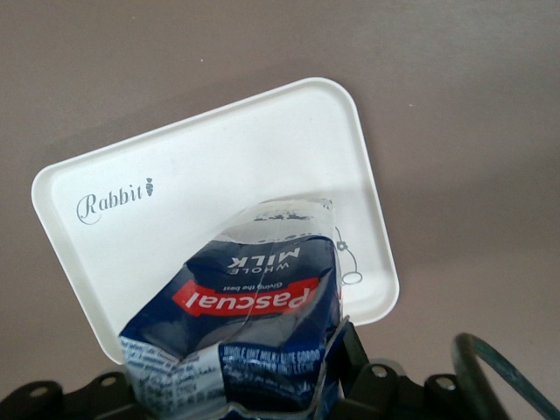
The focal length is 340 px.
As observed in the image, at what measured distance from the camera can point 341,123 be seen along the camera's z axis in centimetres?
27.6

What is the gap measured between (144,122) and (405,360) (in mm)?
332

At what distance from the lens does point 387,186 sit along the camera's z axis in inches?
11.39

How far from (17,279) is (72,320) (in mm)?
71

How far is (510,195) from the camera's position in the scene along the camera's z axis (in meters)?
0.28

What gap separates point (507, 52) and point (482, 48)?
0.71 inches

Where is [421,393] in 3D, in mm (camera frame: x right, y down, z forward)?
(44, 57, 106)

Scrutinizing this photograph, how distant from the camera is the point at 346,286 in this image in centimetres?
31.2

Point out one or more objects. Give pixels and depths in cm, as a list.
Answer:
- carton [254, 316]: 11.2 cm
- tray [220, 185]: 30.1 cm

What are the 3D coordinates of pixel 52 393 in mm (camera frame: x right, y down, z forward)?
(-68, 54, 99)

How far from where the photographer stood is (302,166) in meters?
0.29

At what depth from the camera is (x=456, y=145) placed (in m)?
0.28

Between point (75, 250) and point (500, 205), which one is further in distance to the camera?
point (75, 250)

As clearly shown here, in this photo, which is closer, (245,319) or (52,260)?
(245,319)

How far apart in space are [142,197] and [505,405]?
0.40 metres

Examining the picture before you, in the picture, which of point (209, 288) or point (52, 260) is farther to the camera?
point (52, 260)

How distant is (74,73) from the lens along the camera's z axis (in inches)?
11.55

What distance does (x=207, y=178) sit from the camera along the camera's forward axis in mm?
301
